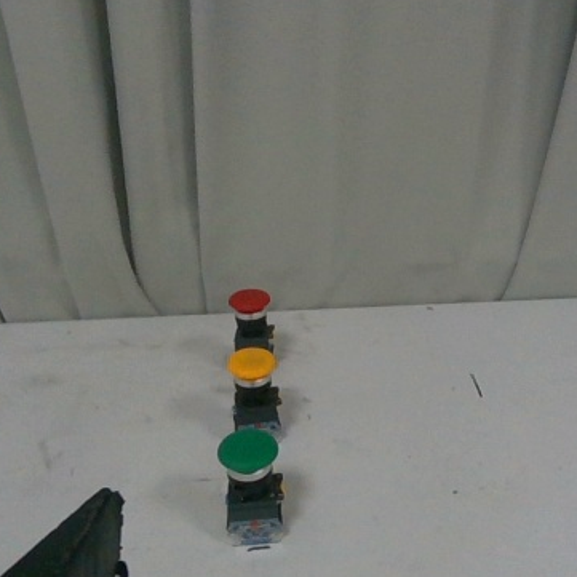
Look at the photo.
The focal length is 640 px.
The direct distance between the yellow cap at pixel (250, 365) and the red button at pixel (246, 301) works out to 0.11 m.
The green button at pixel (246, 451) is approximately 0.04 m in width.
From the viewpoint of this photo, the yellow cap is 0.48 m away.
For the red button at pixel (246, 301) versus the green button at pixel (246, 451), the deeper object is the red button.
